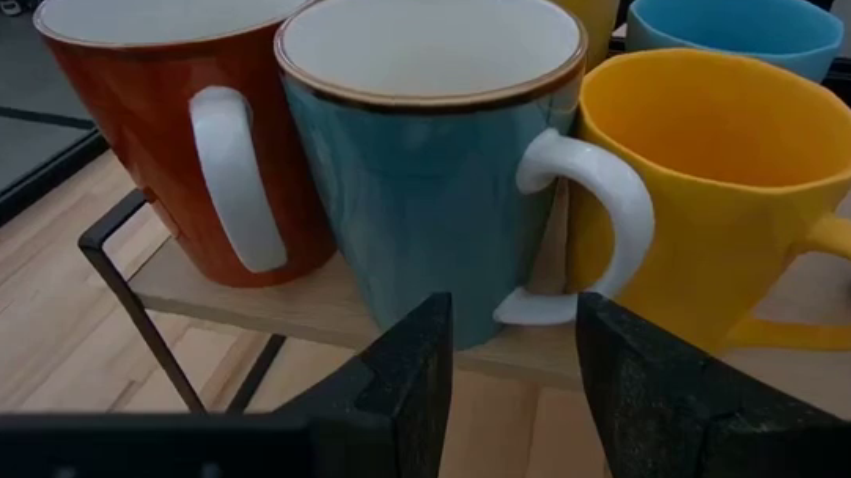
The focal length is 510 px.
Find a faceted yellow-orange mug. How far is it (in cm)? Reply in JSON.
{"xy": [724, 192], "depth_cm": 13.0}
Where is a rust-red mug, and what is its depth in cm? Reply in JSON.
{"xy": [181, 115], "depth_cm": 16.0}
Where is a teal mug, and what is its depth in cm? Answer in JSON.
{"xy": [431, 139], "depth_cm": 13.0}
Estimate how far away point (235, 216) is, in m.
0.150
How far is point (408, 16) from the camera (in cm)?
16.9
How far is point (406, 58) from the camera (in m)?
0.151
